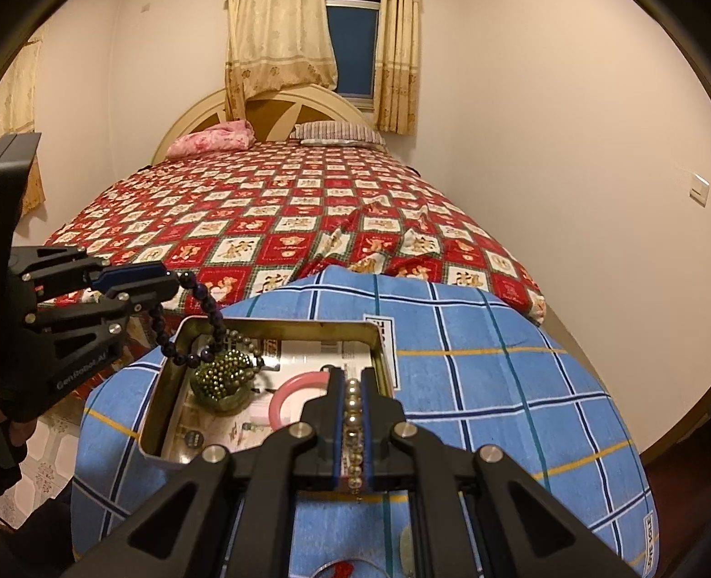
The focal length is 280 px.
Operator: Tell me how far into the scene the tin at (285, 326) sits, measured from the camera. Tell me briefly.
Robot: Close to 0.262 metres.
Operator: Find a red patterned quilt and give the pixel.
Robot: (285, 213)
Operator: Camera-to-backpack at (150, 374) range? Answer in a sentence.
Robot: I can't spot any backpack.
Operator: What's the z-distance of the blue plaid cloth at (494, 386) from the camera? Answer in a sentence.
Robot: It's roughly 0.257 metres from the lens.
